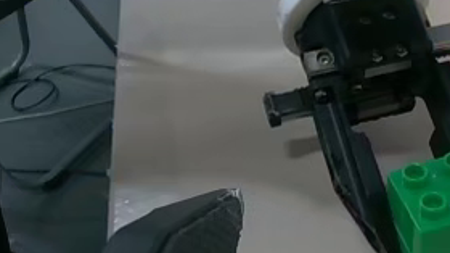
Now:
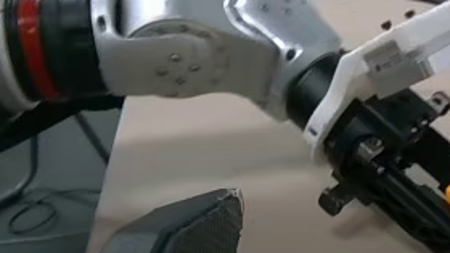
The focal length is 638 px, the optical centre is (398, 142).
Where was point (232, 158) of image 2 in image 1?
out of view
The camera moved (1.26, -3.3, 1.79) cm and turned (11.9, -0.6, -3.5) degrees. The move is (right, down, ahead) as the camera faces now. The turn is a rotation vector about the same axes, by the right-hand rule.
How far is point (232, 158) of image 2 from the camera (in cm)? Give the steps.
Same point in image 1: out of view, so can't triangulate
Depth ≈ 39.8 cm
